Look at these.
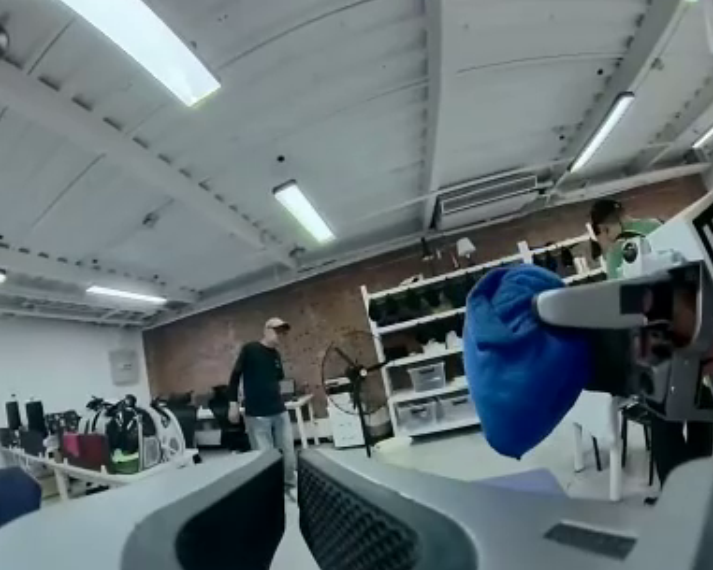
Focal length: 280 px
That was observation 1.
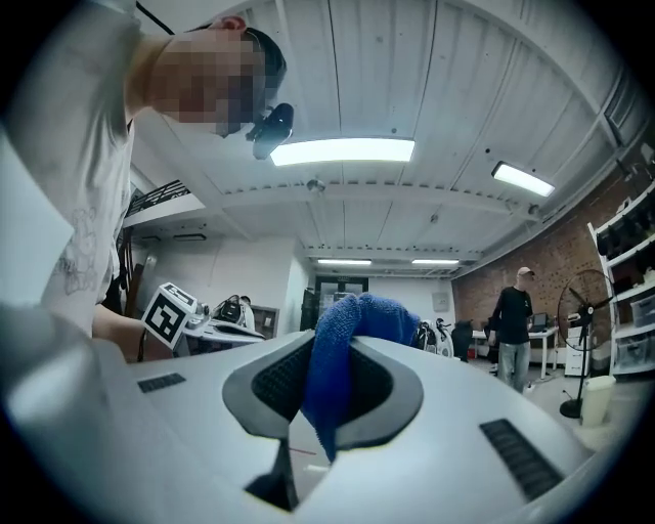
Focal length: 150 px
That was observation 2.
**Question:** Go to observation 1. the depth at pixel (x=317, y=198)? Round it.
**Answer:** 3.0 m

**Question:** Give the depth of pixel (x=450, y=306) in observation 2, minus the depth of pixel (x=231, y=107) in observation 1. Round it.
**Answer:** 2.7 m

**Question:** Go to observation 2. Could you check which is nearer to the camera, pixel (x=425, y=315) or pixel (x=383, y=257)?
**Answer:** pixel (x=383, y=257)

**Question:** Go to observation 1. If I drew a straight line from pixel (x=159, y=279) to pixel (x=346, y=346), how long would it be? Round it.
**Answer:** 3.0 m

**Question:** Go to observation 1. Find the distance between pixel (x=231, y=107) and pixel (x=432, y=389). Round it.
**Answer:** 3.3 m

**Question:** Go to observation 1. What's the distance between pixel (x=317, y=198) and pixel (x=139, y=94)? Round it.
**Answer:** 2.0 m

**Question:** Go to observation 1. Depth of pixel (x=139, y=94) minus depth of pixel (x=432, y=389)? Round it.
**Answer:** -2.0 m

